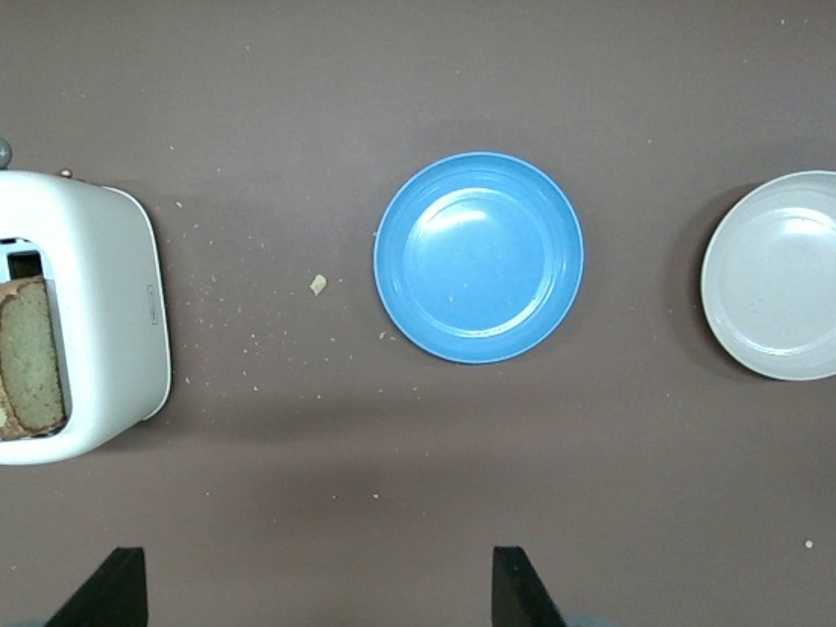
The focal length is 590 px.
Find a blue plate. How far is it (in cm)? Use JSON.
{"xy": [480, 236], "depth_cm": 57.1}
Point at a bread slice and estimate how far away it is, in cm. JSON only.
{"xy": [11, 331], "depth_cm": 38.5}
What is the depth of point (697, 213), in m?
0.57
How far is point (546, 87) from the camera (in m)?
0.56
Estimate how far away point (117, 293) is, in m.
0.48
